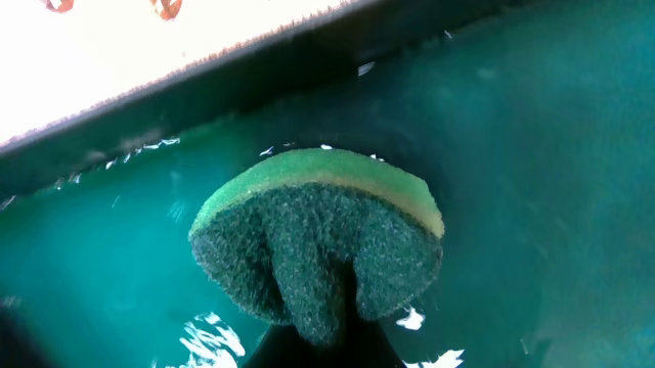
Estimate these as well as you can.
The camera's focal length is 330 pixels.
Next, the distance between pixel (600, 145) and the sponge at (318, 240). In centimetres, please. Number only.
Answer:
8.3
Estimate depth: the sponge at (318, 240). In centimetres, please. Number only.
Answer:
6.9
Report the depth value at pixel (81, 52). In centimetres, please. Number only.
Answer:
8.2
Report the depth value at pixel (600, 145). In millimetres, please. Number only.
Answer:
91
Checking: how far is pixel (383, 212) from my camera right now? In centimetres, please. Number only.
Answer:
6.7
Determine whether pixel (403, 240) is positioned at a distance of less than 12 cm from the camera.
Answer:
Yes
